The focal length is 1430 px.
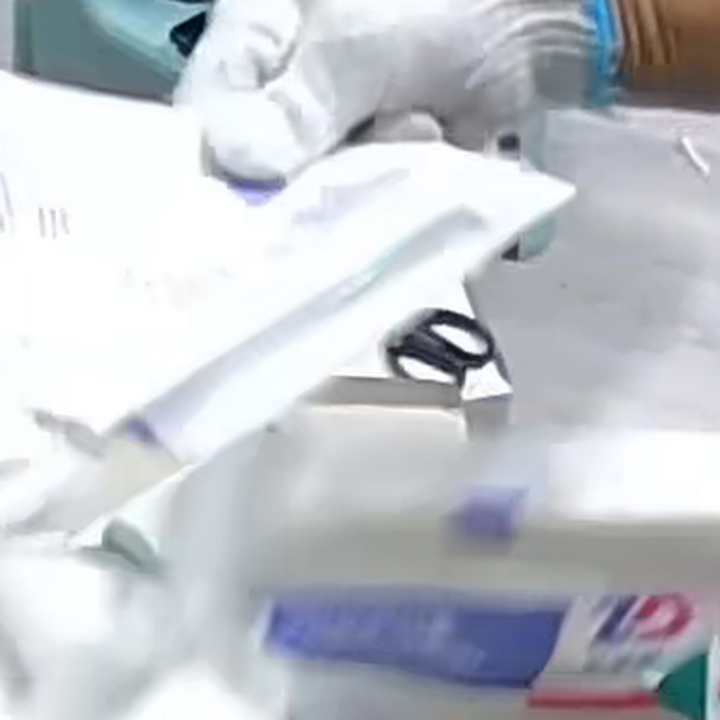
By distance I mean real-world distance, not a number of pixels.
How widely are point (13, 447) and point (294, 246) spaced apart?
94mm

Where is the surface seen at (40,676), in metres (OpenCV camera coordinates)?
(-0.065, 0.064, 0.287)

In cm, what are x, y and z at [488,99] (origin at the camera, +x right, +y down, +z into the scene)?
(4.0, -8.1, 45.7)

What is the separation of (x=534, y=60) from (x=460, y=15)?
0.030 meters

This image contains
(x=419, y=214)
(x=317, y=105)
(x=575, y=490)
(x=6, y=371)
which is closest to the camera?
(x=575, y=490)

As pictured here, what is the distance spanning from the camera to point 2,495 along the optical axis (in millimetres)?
301

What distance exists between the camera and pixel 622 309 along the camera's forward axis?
1.643 meters

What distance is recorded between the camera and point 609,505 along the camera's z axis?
0.843ft

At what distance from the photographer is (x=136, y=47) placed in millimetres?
1215

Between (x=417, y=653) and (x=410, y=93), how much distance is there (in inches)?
8.55

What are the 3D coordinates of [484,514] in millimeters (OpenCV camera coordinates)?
(23, 28, 259)

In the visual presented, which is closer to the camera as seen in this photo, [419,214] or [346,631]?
[346,631]

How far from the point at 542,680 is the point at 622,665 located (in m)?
0.016

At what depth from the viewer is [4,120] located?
15.06 inches

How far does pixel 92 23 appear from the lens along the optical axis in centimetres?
120.4

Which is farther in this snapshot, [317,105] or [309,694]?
[317,105]

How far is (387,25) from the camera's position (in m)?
0.443

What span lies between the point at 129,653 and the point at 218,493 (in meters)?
0.045

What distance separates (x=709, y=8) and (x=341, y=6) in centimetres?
11.3

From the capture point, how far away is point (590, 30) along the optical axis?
458 millimetres

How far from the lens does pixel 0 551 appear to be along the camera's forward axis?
30.1 centimetres

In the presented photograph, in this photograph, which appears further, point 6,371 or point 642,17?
point 642,17

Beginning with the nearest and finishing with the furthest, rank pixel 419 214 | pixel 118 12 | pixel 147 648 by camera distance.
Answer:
pixel 147 648 → pixel 419 214 → pixel 118 12
